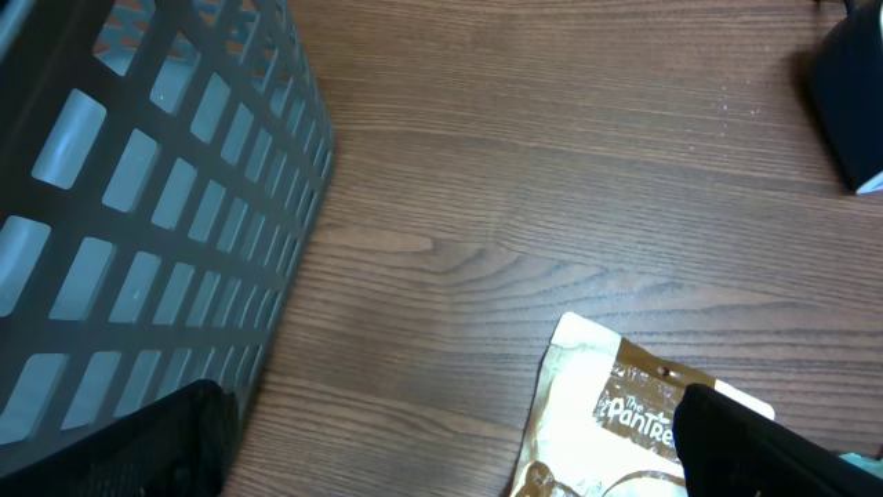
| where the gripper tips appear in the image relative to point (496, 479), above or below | above |
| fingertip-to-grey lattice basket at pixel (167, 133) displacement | 10.0 cm to the left, 3.9 cm up, 9.4 cm forward |
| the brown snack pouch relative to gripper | 10.7 cm to the right, 18.6 cm down, 14.1 cm forward |
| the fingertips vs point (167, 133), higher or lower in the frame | lower |
